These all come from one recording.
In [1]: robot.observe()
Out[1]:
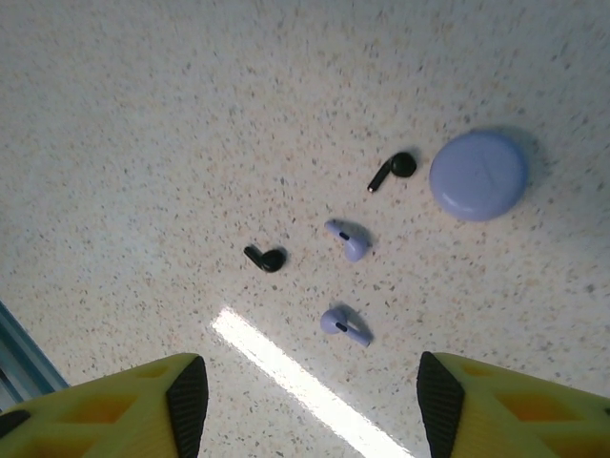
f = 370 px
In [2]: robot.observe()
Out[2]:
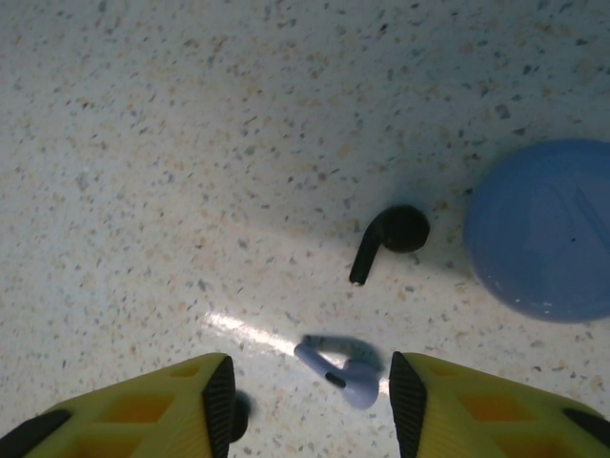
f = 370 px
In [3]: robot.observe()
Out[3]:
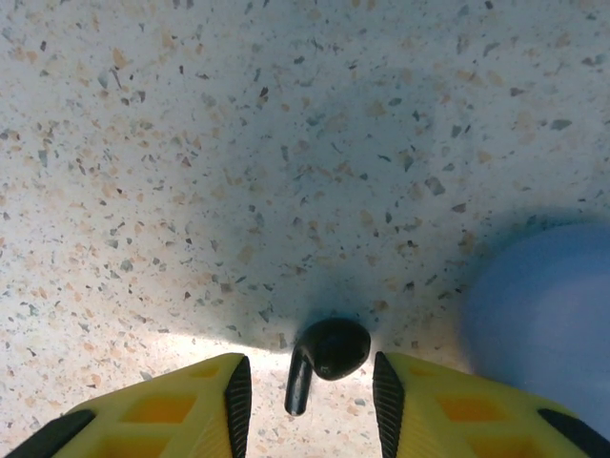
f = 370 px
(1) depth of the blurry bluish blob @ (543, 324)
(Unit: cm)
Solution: 7.6 cm
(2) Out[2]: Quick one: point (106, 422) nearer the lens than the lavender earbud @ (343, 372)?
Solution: Yep
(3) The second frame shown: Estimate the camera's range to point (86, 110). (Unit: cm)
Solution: 15.8 cm
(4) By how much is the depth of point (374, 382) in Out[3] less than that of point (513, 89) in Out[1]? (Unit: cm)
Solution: 11.6 cm
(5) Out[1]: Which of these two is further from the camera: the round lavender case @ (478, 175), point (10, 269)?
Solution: Point (10, 269)
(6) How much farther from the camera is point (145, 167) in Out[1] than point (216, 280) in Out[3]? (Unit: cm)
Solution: 21.7 cm
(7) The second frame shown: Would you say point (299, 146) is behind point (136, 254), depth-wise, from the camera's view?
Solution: Nope
